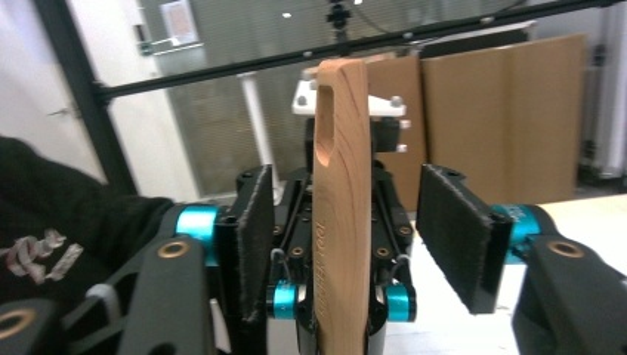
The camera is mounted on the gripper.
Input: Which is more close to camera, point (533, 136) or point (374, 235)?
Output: Point (374, 235)
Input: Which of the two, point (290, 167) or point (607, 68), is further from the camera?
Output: Point (290, 167)
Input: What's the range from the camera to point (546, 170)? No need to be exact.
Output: Roughly 1.6 m
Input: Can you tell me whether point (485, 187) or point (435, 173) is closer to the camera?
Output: Point (435, 173)
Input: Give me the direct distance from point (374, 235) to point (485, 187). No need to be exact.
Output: Roughly 1.7 m
